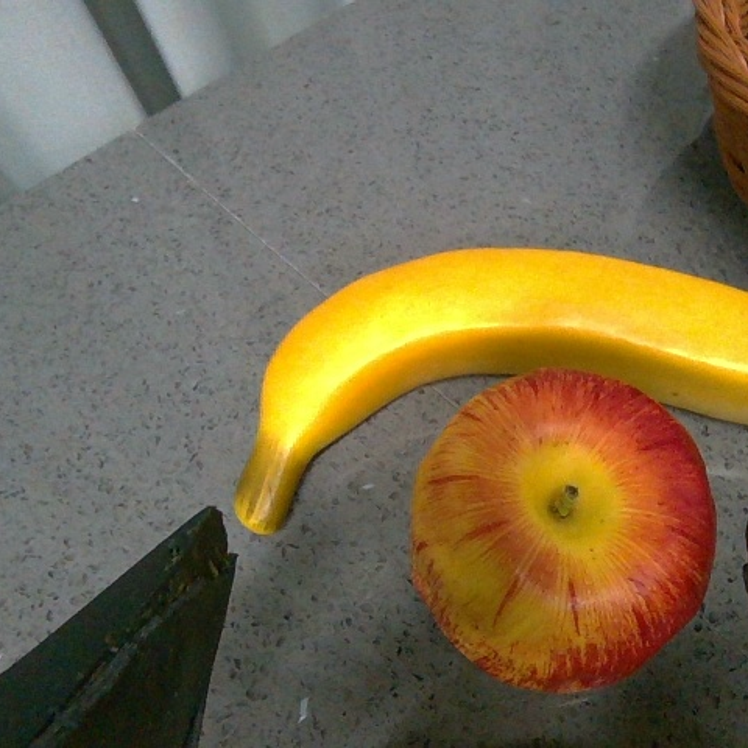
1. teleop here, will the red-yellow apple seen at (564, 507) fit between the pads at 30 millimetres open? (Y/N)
N.
